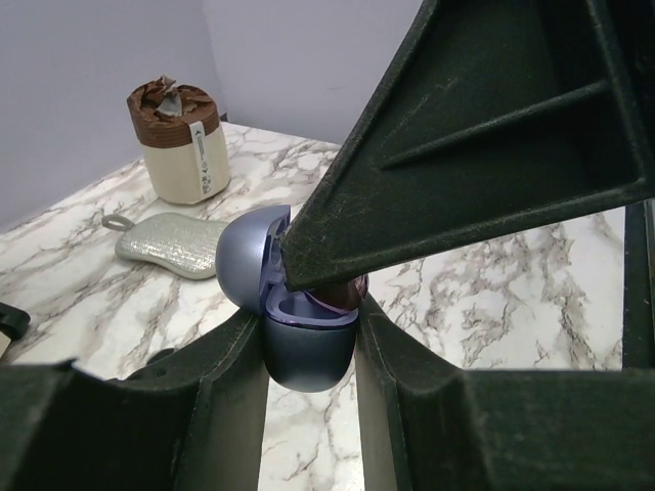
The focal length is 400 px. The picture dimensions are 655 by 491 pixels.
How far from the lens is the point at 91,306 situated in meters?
0.413

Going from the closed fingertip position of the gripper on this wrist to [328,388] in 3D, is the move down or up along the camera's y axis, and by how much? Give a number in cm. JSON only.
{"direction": "down", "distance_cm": 2.1}

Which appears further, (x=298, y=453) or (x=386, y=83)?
(x=298, y=453)

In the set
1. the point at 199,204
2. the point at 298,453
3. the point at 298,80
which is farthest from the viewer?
the point at 298,80

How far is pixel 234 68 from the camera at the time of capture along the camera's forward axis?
0.757 meters

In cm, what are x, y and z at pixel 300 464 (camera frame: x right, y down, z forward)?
(-2.1, 15.2, 28.3)

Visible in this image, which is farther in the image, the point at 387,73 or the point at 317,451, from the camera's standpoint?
the point at 317,451

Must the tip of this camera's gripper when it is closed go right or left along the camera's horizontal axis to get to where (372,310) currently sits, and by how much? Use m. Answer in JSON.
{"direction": "right", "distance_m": 0.019}

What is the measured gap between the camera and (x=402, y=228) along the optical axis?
0.098 meters

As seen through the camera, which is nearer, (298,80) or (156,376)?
(156,376)

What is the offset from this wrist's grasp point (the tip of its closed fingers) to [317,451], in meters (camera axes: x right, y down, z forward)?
(-0.003, 0.128, 0.141)

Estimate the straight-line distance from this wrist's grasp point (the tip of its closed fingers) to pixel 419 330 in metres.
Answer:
0.244

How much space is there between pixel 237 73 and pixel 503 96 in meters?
0.766

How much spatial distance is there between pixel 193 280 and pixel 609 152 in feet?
1.354

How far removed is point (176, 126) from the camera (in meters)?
0.478

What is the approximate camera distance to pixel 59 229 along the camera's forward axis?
525 mm

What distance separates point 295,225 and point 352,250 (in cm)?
1.6

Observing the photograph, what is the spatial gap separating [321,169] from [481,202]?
0.534 metres

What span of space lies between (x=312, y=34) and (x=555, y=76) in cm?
63.5

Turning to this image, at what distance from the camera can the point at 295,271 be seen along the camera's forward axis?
10.4 cm

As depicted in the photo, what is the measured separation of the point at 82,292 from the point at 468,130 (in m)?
0.459

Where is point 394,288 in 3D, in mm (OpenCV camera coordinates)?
(66, 40, 412)

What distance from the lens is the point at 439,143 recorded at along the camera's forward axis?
0.093m

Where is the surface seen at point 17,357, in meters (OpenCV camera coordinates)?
(-0.290, 0.099, 0.368)

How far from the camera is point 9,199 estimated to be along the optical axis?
53.7cm

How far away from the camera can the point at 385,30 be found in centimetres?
57.9

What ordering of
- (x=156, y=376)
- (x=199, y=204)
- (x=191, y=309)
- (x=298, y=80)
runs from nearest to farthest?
(x=156, y=376) < (x=191, y=309) < (x=199, y=204) < (x=298, y=80)
